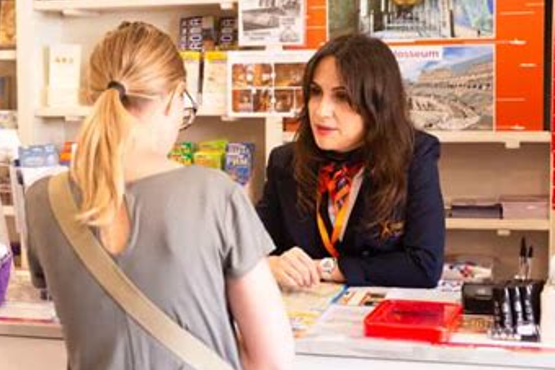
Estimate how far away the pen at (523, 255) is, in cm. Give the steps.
Edge pixels: (524, 236), (522, 279)
True span across the line of sight ≈ 10.3 cm
Span in the image = sqrt((524 - 522)^2 + (279 - 236)^2) = 43 px
Focal length ≈ 980 px
Distance = focal length * true span / span in the image = 980 * 10.3 / 43 = 234.7 cm
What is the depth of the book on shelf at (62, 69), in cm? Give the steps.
Edge pixels: (64, 43), (64, 88)
True span across the line of sight ≈ 21.0 cm
Span in the image = 88 - 43 = 45 px
Distance = focal length * true span / span in the image = 980 * 21.0 / 45 = 457.3 cm
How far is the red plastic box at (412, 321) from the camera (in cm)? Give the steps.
Edge pixels: (365, 317), (459, 324)
True span across the line of sight ≈ 20.0 cm
Span in the image = sqrt((459 - 365)^2 + (324 - 317)^2) = 94 px
Distance = focal length * true span / span in the image = 980 * 20.0 / 94 = 208.5 cm
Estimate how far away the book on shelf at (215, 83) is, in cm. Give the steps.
Edge pixels: (214, 50), (213, 115)
True span across the line of sight ≈ 28.1 cm
Span in the image = sqrt((214 - 213)^2 + (115 - 50)^2) = 65 px
Distance = focal length * true span / span in the image = 980 * 28.1 / 65 = 423.7 cm
